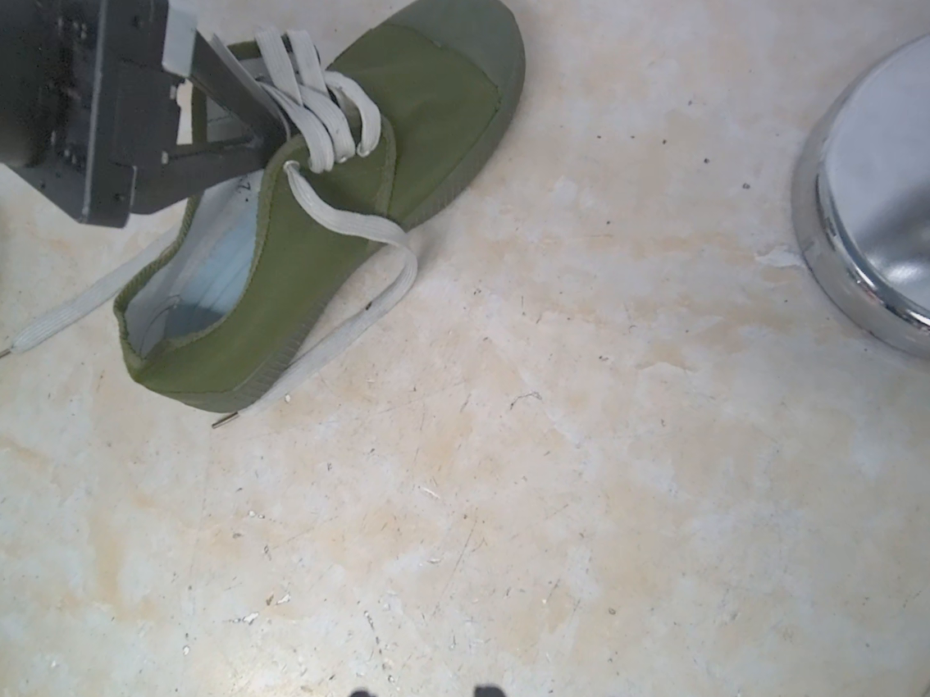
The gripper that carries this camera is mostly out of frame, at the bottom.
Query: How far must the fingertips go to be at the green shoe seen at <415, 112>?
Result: 24.8 cm.
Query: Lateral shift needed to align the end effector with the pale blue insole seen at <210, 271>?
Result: Left 11.1 cm.
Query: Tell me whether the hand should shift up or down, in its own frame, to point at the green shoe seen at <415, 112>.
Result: Up.
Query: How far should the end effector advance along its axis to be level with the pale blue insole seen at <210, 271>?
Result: 20.6 cm.
